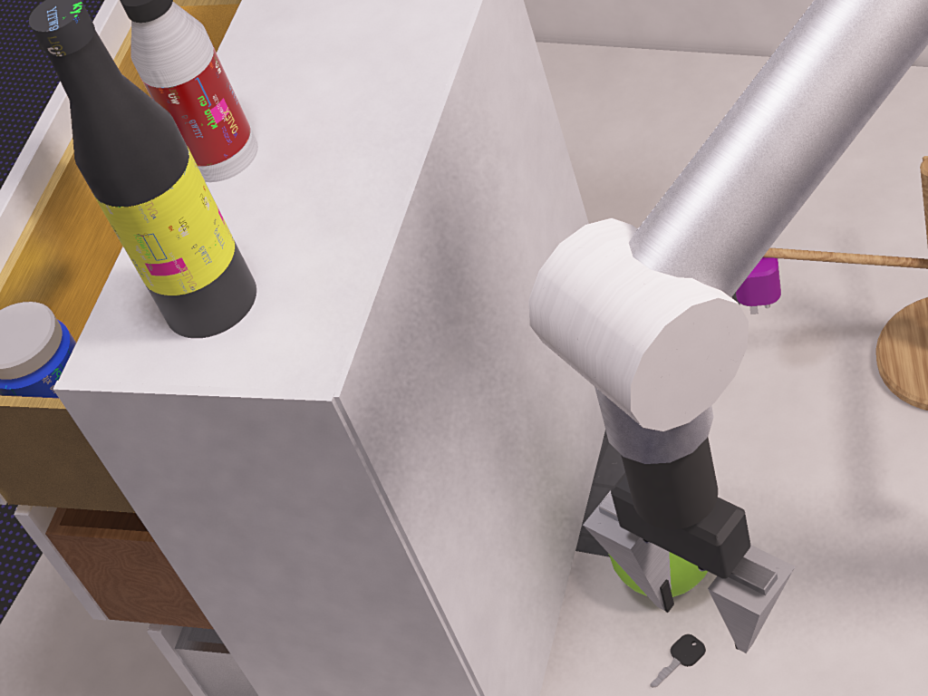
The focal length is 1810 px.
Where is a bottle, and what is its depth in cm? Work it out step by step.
Pixel: (146, 181)
Endpoints: (91, 188), (183, 140)
Size in pixels = √((183 − 91)² + (188 − 140)²) = 104 px
Real size ≈ 5.8 cm
Distance from the camera = focal length × real size ÷ size in pixels = 1810 × 5.8 ÷ 104 = 100.9 cm
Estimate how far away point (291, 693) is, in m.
1.357
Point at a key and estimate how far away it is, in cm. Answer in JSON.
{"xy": [681, 656], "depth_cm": 139.5}
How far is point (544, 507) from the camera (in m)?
1.406
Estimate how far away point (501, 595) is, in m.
1.317
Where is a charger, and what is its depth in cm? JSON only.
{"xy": [760, 285], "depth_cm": 143.1}
